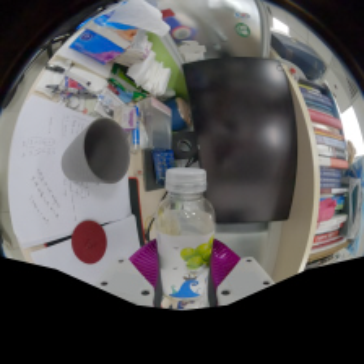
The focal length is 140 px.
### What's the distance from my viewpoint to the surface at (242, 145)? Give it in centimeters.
37.6

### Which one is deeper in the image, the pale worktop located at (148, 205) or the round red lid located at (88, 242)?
pale worktop

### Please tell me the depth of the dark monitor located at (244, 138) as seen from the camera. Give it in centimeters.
36.8

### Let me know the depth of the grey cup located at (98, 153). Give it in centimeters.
20.6

